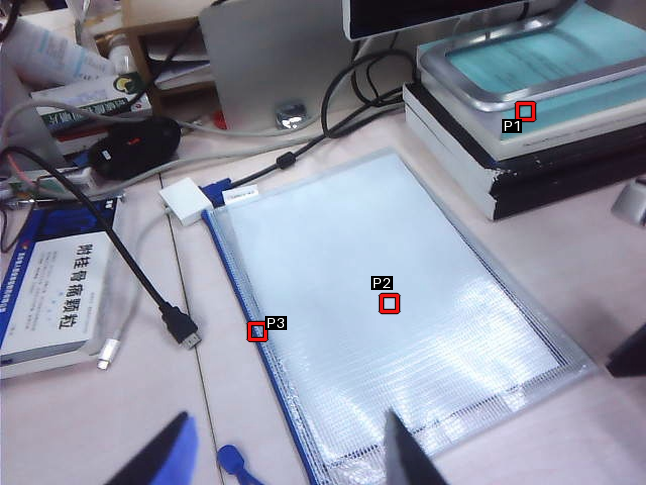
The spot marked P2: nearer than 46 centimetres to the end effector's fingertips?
yes
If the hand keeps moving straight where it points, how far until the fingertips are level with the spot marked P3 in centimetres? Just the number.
25.4
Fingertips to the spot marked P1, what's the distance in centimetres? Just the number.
44.8
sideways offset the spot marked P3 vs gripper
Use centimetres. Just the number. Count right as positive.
-5.9
